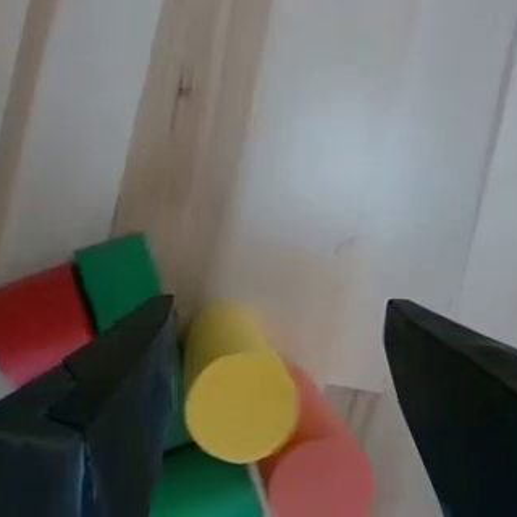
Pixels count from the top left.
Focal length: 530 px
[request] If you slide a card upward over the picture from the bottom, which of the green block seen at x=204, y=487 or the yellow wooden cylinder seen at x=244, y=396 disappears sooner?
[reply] the green block
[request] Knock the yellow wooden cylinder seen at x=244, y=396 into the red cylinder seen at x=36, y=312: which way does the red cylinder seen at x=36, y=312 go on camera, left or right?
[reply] left
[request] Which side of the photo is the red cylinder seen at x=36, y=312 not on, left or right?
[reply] right
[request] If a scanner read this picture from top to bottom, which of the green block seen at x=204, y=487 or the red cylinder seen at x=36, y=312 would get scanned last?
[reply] the green block
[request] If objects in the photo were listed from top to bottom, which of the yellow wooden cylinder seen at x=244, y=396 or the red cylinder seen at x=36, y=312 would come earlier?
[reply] the red cylinder
